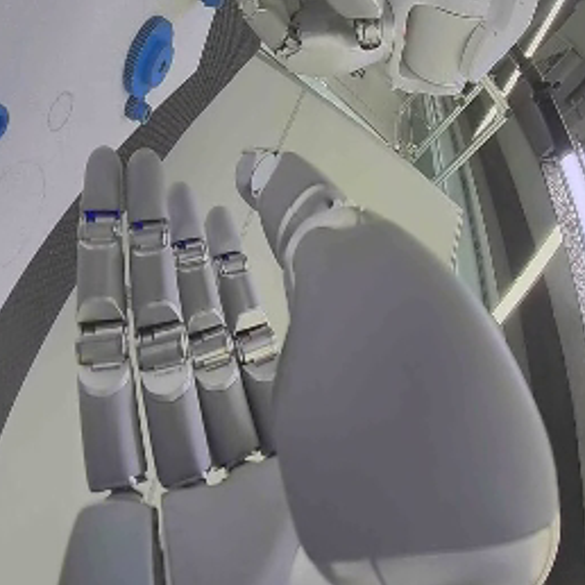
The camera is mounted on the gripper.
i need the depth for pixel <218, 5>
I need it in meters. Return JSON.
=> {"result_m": 0.261}
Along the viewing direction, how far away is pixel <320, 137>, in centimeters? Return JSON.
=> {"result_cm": 138.9}
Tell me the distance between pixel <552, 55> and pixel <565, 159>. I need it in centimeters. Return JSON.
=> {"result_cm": 428.1}
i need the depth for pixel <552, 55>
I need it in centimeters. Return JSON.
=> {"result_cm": 266.4}
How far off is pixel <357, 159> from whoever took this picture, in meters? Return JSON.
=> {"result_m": 1.419}
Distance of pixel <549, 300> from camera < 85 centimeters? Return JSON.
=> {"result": false}
